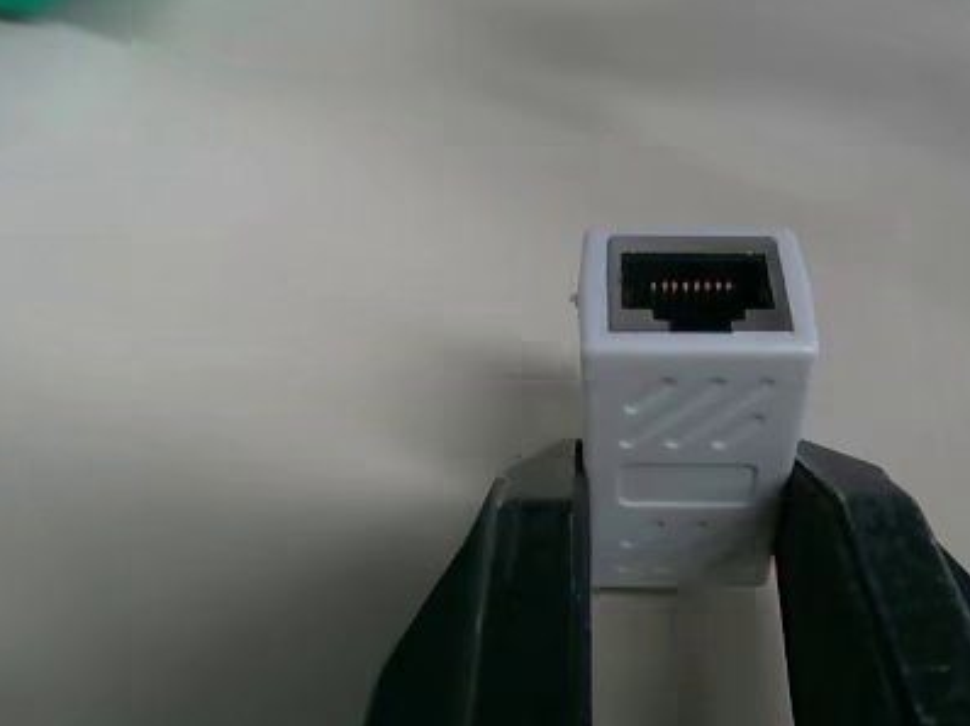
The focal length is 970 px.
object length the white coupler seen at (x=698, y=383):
3.6 cm
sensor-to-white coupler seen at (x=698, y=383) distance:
8.2 cm
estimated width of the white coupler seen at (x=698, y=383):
1.9 cm
